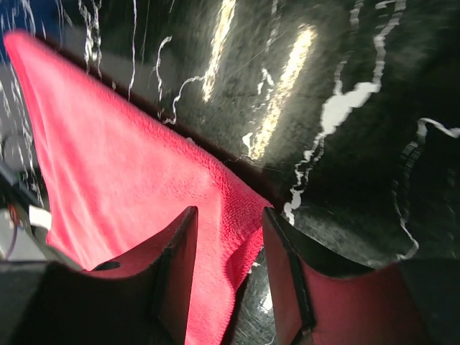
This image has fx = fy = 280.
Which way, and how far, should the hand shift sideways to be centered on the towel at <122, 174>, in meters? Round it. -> 0.09 meters left
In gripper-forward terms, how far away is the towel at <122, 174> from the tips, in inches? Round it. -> 3 inches
